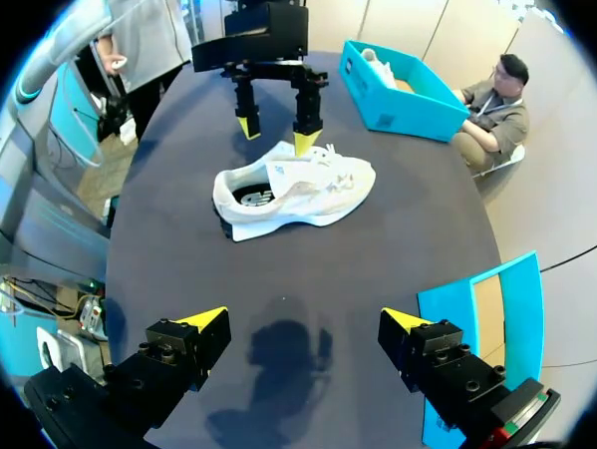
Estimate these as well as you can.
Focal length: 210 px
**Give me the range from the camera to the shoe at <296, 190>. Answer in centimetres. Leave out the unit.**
28.3

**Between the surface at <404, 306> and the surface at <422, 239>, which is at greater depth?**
surface at <422, 239>

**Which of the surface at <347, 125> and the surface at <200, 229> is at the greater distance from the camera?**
surface at <347, 125>

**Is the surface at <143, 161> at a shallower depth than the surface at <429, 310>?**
No

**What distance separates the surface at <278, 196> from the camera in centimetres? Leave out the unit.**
28.5

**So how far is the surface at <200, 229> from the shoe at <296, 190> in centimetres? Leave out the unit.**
20.3

